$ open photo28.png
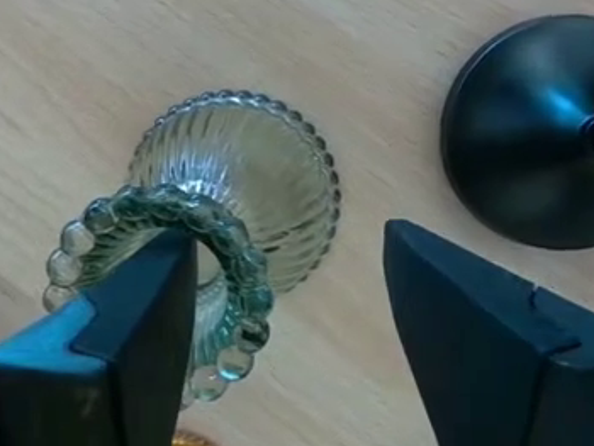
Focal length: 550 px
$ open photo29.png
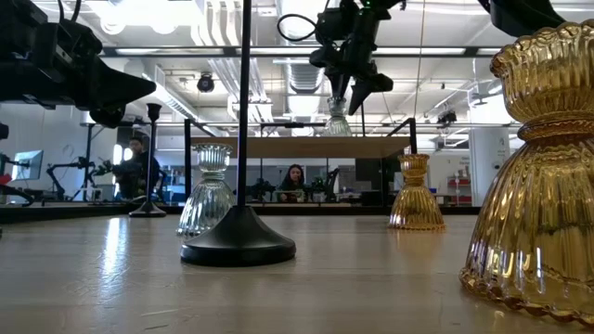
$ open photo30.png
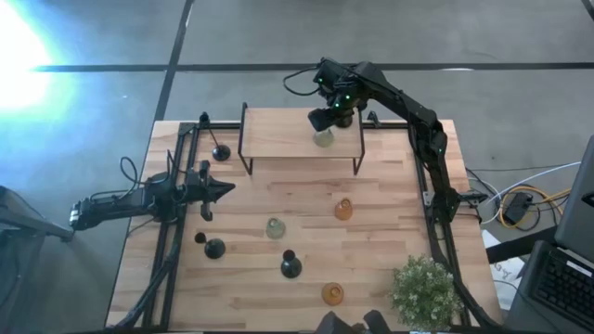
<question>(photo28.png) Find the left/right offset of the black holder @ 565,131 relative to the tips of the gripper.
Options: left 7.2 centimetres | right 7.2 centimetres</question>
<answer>right 7.2 centimetres</answer>
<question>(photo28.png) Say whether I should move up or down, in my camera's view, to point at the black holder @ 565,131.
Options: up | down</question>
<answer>up</answer>
